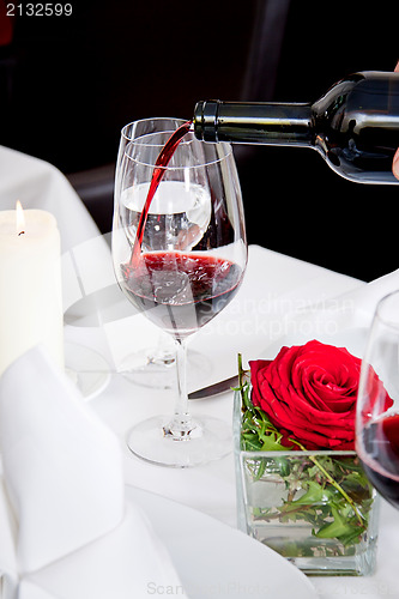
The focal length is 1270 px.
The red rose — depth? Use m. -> around 0.747 m
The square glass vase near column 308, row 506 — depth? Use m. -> around 0.735 m
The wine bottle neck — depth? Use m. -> around 0.821 m
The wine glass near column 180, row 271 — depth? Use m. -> around 0.846 m
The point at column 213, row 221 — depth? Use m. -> around 0.840 m
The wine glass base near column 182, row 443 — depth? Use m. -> around 0.869 m
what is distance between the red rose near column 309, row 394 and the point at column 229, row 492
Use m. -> around 0.109 m
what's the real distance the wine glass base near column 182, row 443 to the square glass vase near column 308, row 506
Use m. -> around 0.155 m
